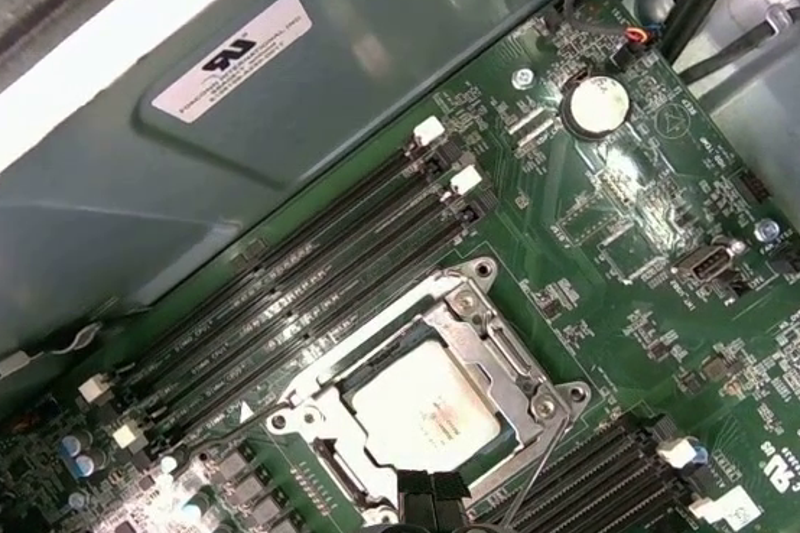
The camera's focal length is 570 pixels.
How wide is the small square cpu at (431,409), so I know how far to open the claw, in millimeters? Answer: around 44 mm
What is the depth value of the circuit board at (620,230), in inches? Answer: around 8.0 in
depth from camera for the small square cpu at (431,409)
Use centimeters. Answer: around 20.0 cm
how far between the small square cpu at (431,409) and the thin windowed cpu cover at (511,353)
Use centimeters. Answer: around 3.4 cm
